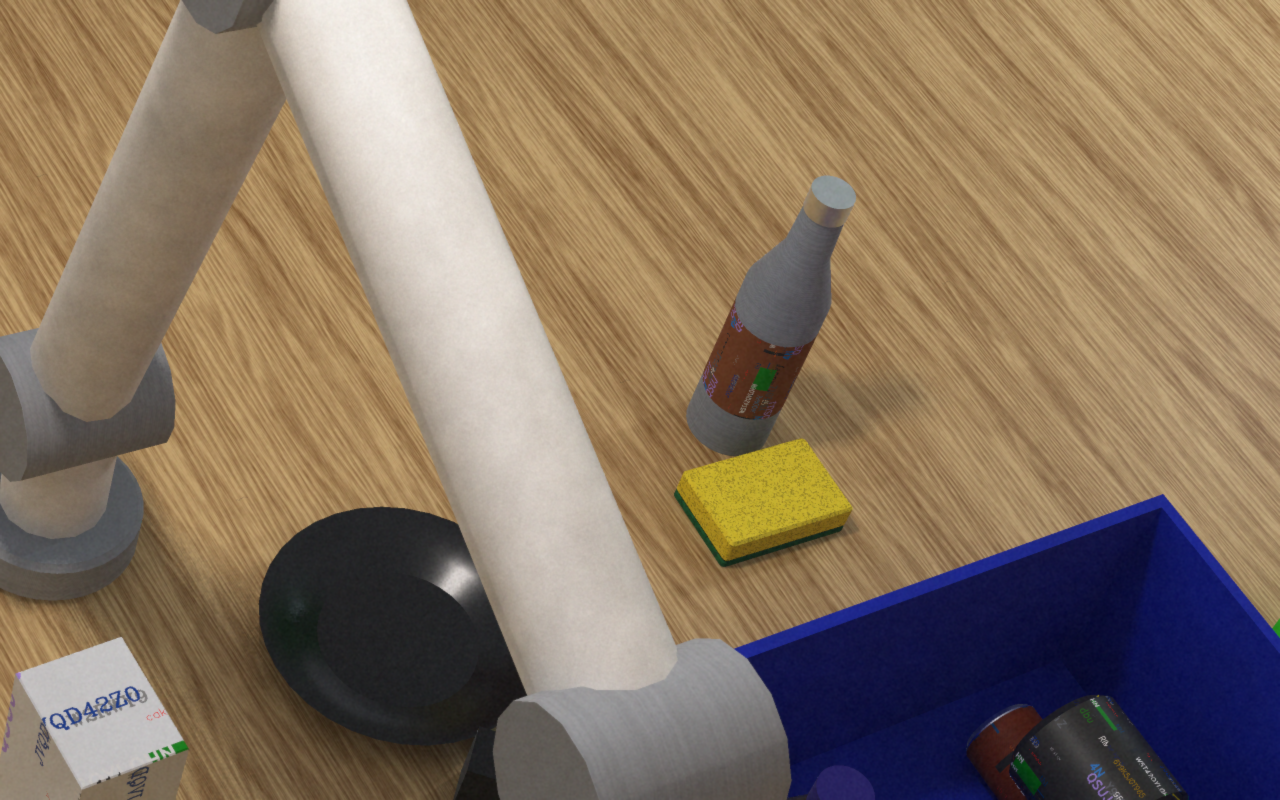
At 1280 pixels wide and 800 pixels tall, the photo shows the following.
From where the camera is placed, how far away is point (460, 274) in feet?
3.65

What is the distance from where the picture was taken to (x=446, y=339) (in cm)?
110.6

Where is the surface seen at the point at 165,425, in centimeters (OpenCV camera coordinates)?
(-27.6, 1.5, 155.0)

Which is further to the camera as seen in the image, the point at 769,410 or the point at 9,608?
the point at 769,410

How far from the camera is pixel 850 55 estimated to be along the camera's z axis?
7.146ft

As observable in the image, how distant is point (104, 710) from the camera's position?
1352 mm

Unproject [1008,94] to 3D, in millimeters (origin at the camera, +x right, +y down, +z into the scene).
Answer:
(305, -252, 2202)

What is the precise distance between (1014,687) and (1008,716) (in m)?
0.09

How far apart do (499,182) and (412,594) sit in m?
0.40

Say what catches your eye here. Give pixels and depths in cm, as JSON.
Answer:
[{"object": "sponge", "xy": [762, 502], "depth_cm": 179.1}, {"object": "bottle", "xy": [771, 328], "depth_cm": 175.4}]

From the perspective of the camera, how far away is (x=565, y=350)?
1.87m

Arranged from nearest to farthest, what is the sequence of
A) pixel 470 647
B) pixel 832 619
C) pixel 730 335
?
pixel 832 619 → pixel 470 647 → pixel 730 335

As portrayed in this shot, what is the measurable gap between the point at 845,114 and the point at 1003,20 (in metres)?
0.22

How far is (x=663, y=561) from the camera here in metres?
1.77

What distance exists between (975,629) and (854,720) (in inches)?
3.76

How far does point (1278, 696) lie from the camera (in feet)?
5.38

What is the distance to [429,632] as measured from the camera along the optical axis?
167.1 centimetres

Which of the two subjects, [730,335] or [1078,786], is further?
[730,335]
